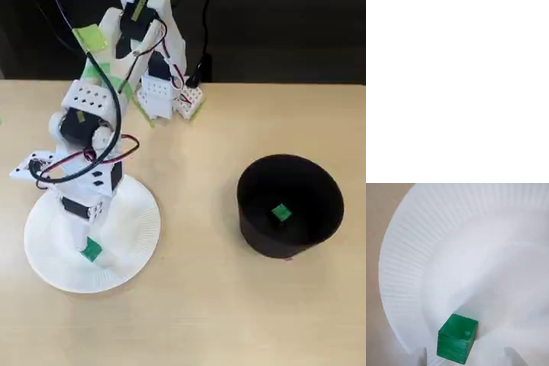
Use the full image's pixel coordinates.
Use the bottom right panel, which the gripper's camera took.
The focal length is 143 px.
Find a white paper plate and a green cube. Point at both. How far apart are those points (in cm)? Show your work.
White paper plate: at (402, 285), depth ≈ 10.9 cm
Green cube: at (456, 338), depth ≈ 9.3 cm
Gap in the image plane ≈ 5.5 cm
Depth gap = 10.9 − 9.3 = 1.6 cm
Straight-line distance = √(gap in the image plane² + depth gap²) = √(5.5² + 1.6²) = 5.7 cm
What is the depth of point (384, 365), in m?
0.175
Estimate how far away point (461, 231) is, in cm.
9.0
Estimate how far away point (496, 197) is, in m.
0.079
